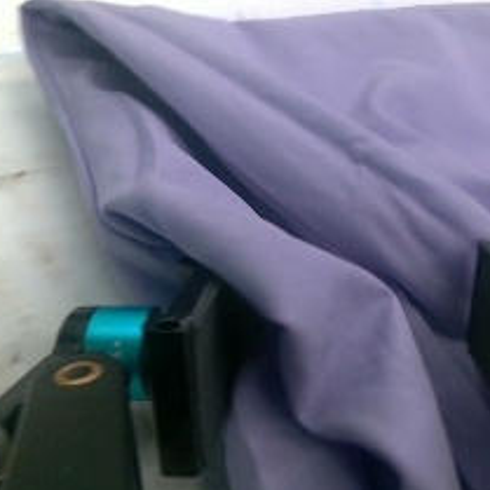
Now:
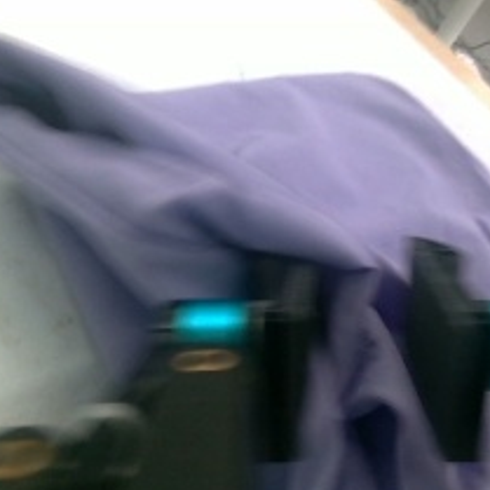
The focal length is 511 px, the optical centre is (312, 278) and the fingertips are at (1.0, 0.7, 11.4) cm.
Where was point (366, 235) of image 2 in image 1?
out of view
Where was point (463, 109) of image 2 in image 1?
out of view
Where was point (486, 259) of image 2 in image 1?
out of view
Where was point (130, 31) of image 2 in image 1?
out of view
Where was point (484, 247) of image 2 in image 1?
out of view
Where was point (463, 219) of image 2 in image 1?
out of view
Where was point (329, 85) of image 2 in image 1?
[472, 16]
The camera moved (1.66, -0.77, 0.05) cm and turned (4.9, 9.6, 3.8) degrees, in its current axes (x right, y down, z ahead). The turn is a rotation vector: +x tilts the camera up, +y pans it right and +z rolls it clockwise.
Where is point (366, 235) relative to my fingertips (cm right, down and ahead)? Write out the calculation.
Same point in image 1: out of view, so can't triangulate
Depth by eye ≈ 16.9 cm
Right of the camera = (x − centre x) × depth / focal length = (366 − 312) × 16.9 / 511 = 1.8 cm
Down from the camera = (y − centre y) × depth / focal length = (235 − 278) × 16.9 / 511 = -1.4 cm
Offset = (right, down, depth) − fingertips = (1.8, -1.4, 16.9) − (1.0, 0.7, 11.4) = (0.8, -2.1, 5.5) cm
Between the fingers? no
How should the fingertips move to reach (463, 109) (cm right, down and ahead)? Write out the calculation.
Same point in image 1: out of view, so can't triangulate
Depth by eye ≈ 32.9 cm
Right of the camera = (x − centre x) × depth / focal length = (463 − 312) × 32.9 / 511 = 9.7 cm
Down from the camera = (y − centre y) × depth / focal length = (109 − 278) × 32.9 / 511 = -10.9 cm
Offset = (right, down, depth) − fingertips = (9.7, -10.9, 32.9) − (1.0, 0.7, 11.4) = (8.7, -11.6, 21.5) cm
Between the fingers? no
